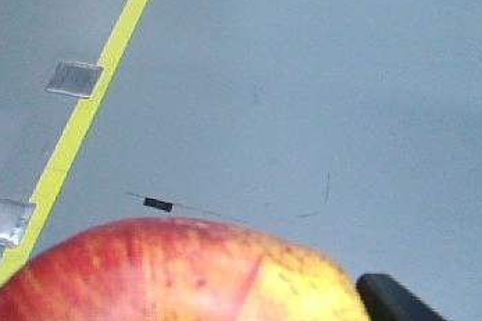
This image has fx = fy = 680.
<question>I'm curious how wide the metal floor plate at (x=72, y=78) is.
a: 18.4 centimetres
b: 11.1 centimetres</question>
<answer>b</answer>
